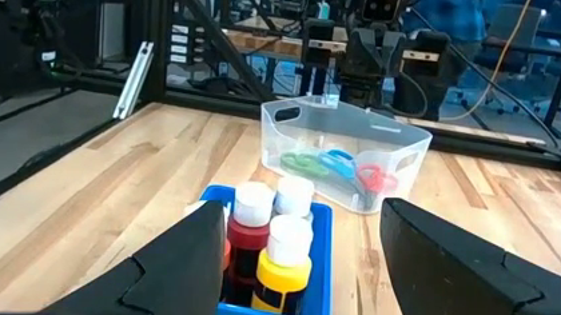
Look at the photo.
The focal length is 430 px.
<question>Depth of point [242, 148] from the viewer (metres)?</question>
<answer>0.643m</answer>
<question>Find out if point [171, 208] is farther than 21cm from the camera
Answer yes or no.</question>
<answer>Yes</answer>
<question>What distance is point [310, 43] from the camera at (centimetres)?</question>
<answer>56.9cm</answer>
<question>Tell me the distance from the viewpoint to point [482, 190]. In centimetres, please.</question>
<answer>62.1cm</answer>
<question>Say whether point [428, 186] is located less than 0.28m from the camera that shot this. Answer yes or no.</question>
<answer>No</answer>
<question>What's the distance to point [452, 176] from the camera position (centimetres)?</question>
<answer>64.7cm</answer>
